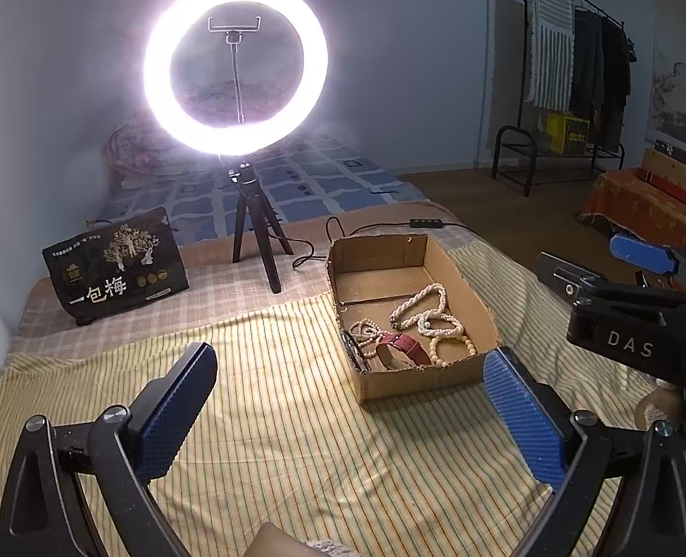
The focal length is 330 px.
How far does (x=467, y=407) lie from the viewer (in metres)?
0.323

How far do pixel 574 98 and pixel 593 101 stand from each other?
15.0 cm

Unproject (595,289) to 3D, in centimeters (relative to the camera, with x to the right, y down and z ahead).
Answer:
(10.9, 0.7, 11.1)

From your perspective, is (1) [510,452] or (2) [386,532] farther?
(1) [510,452]

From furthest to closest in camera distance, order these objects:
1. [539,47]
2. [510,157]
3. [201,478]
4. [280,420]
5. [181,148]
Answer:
1. [510,157]
2. [539,47]
3. [181,148]
4. [280,420]
5. [201,478]

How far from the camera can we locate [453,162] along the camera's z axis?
6.689 ft

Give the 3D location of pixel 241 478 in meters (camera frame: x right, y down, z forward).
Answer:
(-0.098, 0.195, 0.262)

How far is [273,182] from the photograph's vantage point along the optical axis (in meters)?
0.975

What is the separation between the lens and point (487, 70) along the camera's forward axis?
1.696 metres

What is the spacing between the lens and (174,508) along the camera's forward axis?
22.4 cm

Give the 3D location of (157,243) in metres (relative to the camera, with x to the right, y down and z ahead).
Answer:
(-0.291, -0.051, 0.452)

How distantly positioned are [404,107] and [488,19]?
92.6 centimetres

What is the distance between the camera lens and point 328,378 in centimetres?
36.7

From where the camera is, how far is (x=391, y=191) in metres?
0.875

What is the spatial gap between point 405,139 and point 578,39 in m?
1.489

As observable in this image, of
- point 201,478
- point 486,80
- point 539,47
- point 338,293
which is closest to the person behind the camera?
point 201,478

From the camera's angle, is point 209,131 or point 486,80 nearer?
point 209,131

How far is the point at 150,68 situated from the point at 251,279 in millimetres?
364

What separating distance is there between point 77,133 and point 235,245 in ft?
2.562

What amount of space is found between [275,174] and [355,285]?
2.270 ft

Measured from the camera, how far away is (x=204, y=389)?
0.102m

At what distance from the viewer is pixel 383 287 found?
0.493 meters

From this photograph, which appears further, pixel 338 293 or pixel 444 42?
pixel 444 42
